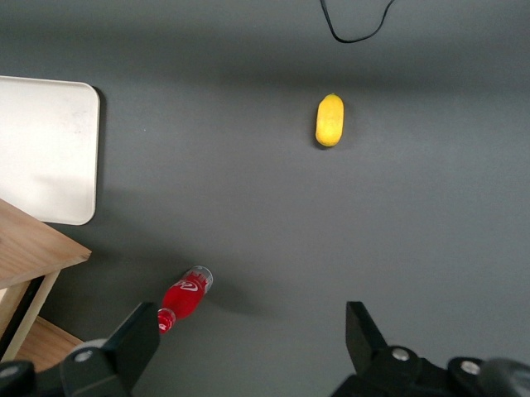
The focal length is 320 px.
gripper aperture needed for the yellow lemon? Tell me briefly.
0.044 metres
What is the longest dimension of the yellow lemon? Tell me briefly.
close to 0.087 metres
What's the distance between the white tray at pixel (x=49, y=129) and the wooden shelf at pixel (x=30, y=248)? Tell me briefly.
0.327 metres
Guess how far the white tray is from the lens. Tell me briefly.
0.606 metres, roughly.
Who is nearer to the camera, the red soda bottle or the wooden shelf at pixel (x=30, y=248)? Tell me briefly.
That would be the wooden shelf.
